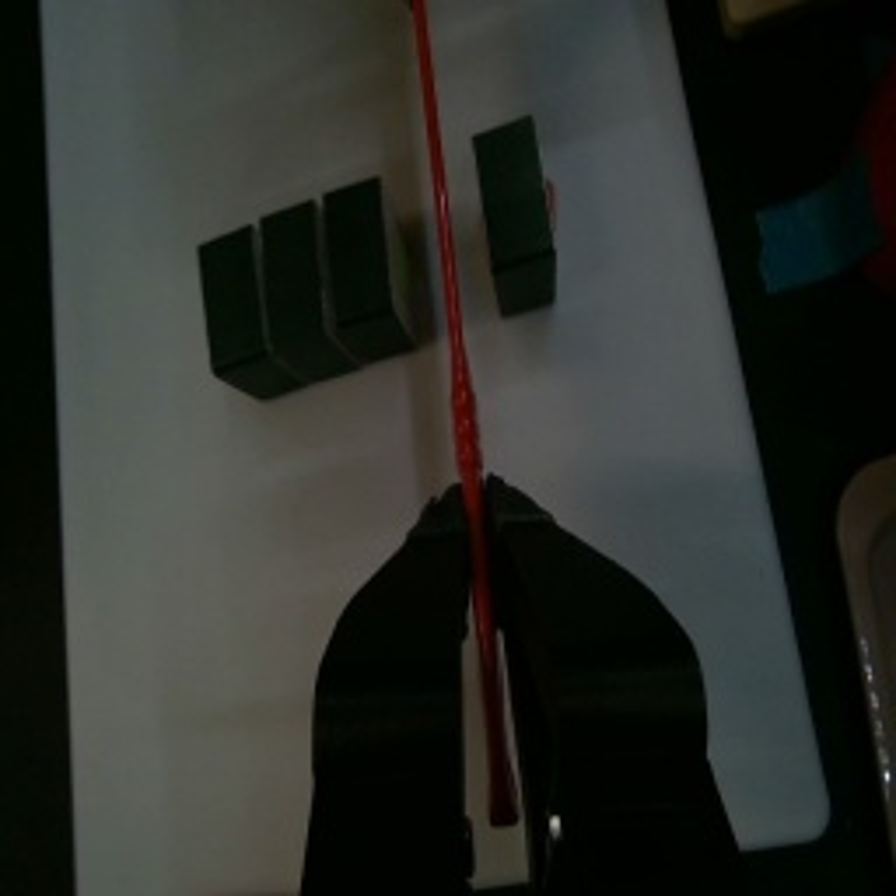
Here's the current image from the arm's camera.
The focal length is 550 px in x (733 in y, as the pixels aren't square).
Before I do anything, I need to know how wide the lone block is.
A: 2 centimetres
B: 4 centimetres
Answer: A
